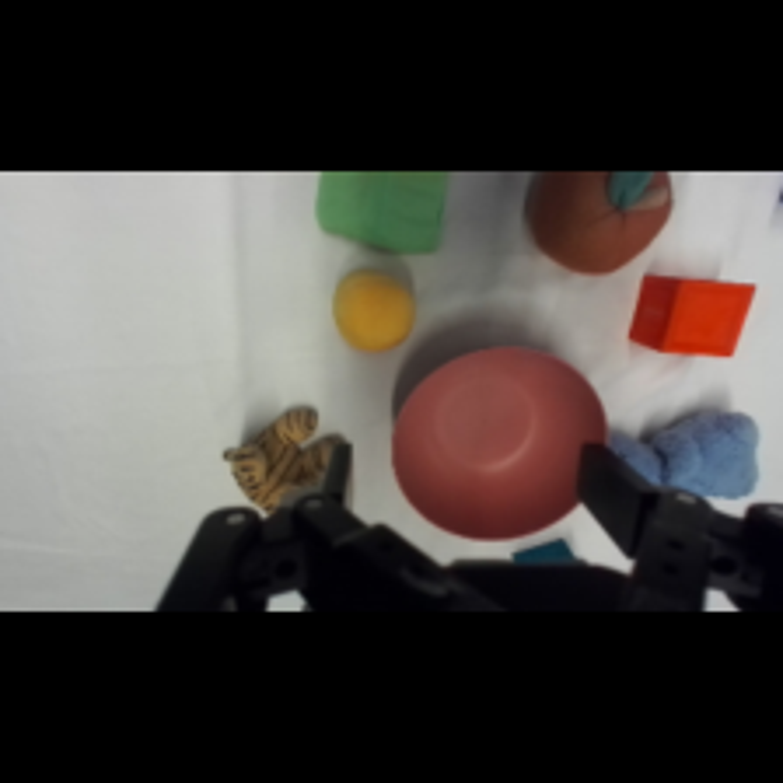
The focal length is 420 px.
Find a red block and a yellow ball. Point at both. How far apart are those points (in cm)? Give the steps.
Red block: pixel (672, 316), depth ~ 32.8 cm
Yellow ball: pixel (372, 312), depth ~ 31.2 cm
Difference across the image ~ 23.2 cm
Depth difference = 32.8 - 31.2 = 1.6 cm
Distance = sqrt(difference across the image**2 + depth difference**2) = sqrt(23.2**2 + 1.6**2) = 23.3 cm
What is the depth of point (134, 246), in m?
0.364
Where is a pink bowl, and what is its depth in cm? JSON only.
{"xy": [491, 445], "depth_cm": 41.2}
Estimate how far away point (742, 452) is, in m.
0.358
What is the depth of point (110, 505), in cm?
45.1
